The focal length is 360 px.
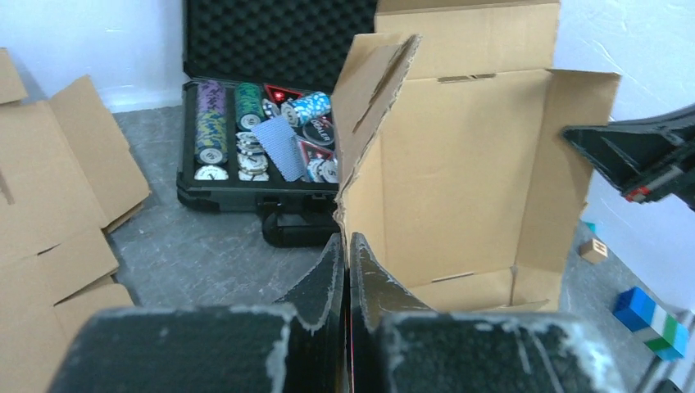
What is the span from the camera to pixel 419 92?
0.339 metres

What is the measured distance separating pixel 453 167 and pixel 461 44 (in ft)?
0.407

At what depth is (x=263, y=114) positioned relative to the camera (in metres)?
0.500

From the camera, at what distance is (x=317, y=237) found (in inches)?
18.38

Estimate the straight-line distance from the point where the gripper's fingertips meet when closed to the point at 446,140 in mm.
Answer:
252

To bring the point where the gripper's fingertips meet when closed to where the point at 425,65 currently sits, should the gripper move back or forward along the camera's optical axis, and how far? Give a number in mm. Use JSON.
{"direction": "forward", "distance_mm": 178}

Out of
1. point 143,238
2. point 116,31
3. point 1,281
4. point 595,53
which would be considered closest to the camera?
point 1,281

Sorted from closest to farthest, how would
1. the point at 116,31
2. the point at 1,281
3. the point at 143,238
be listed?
1. the point at 1,281
2. the point at 143,238
3. the point at 116,31

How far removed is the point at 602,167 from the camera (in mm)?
358

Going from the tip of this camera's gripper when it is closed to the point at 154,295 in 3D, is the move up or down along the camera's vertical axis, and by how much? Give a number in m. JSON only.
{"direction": "down", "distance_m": 0.086}

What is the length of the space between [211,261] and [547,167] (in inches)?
15.76

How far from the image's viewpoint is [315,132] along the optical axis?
0.521 meters

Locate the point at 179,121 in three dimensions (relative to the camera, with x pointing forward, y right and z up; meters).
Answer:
(0.530, -0.262, 0.114)

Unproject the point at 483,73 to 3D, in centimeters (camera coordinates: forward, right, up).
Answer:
(34.0, 12.6, 12.0)

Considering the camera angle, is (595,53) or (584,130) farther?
(595,53)

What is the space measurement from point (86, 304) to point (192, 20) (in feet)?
1.180

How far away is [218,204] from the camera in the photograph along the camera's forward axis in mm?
431

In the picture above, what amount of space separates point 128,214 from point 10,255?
0.334 ft

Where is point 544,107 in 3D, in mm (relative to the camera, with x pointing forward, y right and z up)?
(370, 201, 94)

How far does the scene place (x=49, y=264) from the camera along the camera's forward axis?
34.1cm

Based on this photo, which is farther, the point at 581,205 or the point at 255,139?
the point at 255,139

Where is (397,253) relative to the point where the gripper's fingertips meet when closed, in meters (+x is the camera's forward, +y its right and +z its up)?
(0.279, 0.056, -0.049)

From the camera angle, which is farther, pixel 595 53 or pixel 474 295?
pixel 595 53

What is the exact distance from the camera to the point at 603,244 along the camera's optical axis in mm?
671

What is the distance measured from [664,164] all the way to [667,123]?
39mm

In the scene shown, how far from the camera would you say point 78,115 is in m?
0.402

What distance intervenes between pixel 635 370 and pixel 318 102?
0.629m
